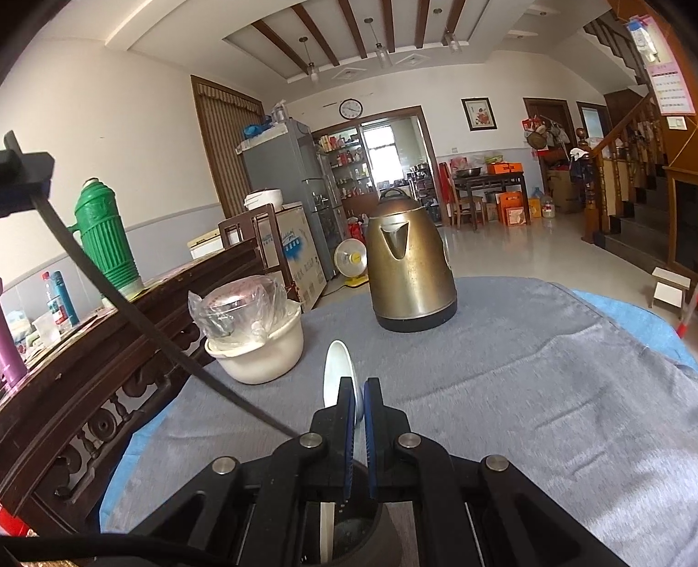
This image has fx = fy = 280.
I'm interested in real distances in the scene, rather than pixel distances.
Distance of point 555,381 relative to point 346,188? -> 4.44 m.
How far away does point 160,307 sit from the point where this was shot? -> 0.48 m.
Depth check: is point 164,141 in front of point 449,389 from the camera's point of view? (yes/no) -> No.
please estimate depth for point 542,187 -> 3.68 m.
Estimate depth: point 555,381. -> 0.25 m.
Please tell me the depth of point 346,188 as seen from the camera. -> 4.37 m.
